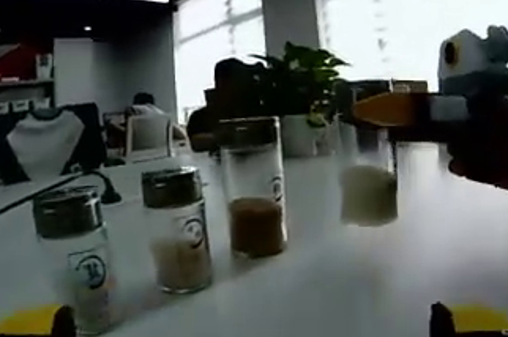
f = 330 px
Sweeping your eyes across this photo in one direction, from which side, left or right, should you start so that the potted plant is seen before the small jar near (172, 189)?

Right

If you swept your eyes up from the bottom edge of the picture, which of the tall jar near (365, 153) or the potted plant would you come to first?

The tall jar

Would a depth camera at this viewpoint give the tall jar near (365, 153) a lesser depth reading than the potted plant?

Yes

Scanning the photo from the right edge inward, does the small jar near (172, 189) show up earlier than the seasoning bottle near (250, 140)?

No

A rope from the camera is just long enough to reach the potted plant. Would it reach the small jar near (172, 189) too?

Yes

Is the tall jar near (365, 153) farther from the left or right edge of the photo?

Left

